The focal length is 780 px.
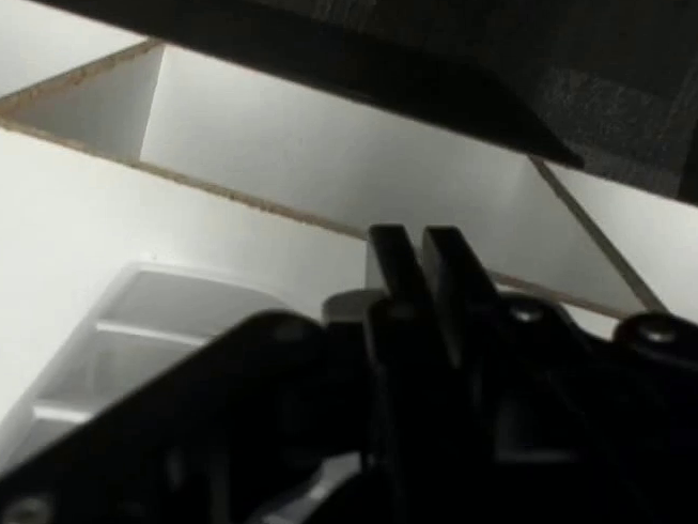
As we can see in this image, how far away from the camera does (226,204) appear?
31.2 cm

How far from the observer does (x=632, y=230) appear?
0.623 metres

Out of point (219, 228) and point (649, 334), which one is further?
point (219, 228)

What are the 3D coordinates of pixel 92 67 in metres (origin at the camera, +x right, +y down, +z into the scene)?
(-0.148, -0.112, 0.438)

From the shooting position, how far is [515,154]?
0.602 metres

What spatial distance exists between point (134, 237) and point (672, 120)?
0.941 m

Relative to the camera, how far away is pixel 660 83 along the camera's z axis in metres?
1.063

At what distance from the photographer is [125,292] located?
29.6 centimetres

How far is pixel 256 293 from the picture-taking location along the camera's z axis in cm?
32.1

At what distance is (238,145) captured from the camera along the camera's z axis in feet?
1.988

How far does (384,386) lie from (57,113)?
13.21 inches

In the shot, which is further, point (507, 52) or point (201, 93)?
point (507, 52)

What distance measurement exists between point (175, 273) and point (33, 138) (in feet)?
0.259

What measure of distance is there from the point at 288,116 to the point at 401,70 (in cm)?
26.7

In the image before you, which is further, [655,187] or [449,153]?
[655,187]

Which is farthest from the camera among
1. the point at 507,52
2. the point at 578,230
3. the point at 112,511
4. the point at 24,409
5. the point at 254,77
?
the point at 507,52

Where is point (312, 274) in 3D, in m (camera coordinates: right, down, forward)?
(-0.015, 0.005, 0.322)

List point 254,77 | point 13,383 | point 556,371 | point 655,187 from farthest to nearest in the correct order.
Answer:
point 655,187 > point 254,77 > point 13,383 > point 556,371

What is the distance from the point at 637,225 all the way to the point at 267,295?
0.395 metres

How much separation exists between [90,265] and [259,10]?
2.363ft

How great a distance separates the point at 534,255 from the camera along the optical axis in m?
0.508

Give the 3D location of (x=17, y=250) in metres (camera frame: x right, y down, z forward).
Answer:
(-0.140, -0.005, 0.321)

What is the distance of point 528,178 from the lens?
1.895 ft
